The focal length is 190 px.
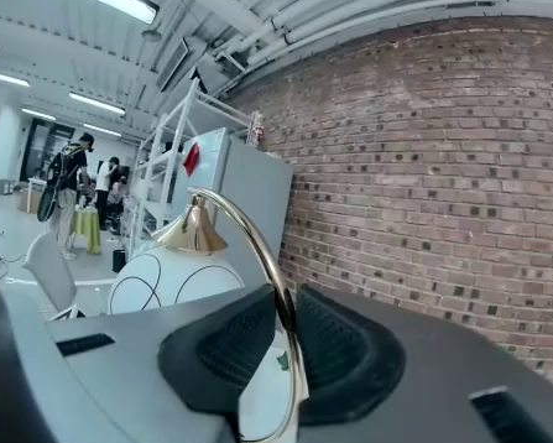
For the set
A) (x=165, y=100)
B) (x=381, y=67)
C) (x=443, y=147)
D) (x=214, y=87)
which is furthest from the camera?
(x=165, y=100)

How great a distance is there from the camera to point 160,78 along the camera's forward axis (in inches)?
74.23

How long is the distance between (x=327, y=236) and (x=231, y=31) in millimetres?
2175

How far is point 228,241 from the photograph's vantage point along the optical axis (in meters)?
0.911

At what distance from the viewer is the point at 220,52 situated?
132.2cm

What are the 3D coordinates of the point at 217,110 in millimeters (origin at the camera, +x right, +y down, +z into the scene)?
(-466, -830, 1238)

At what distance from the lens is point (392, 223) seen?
0.828 metres

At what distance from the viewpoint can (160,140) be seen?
5.867 ft

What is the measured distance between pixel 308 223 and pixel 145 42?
2881mm

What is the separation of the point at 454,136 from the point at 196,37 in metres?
2.413

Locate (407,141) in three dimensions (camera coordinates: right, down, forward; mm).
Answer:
(669, -387, 766)

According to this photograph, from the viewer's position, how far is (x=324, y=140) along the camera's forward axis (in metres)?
1.096

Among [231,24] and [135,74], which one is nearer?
[231,24]

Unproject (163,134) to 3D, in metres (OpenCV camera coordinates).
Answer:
(-1.337, -0.975, 1.858)

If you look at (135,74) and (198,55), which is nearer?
(198,55)

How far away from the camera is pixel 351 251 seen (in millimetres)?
968

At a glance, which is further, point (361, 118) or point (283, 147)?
point (283, 147)

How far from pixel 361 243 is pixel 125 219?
2.984 meters

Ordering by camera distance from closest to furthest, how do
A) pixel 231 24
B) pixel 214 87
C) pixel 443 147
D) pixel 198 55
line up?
pixel 443 147 → pixel 231 24 → pixel 198 55 → pixel 214 87

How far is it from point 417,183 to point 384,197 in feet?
0.583

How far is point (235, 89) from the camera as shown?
190.4 centimetres

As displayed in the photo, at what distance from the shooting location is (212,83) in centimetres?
180.2

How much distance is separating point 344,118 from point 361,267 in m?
0.890
